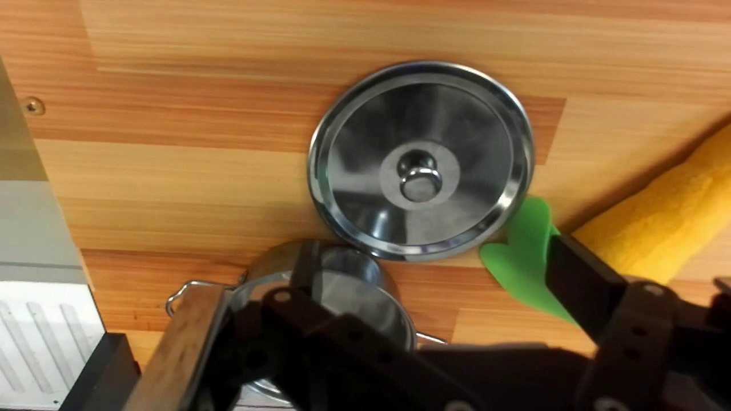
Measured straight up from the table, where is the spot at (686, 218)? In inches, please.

1.1 inches

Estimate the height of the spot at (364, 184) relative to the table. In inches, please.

0.0 inches

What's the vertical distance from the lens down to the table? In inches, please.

6.6 inches

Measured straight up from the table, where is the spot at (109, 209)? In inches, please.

0.0 inches

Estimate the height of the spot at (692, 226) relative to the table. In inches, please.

1.2 inches

